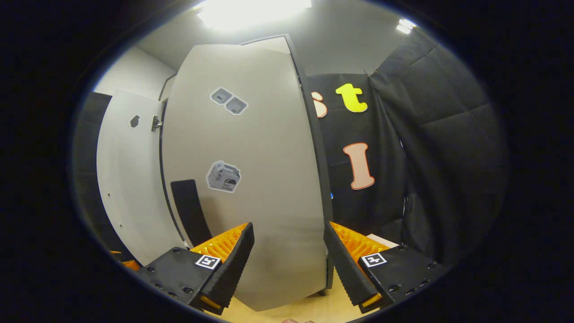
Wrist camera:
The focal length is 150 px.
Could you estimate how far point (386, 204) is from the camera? Around 70.8 centimeters.
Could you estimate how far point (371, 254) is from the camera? Around 6.8 centimeters.
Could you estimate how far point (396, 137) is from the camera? Around 69.9 centimeters.
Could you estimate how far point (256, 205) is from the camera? Around 23.5 centimeters.
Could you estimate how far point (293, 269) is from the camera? Around 23.7 centimeters.
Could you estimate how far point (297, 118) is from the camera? Around 25.4 centimeters.
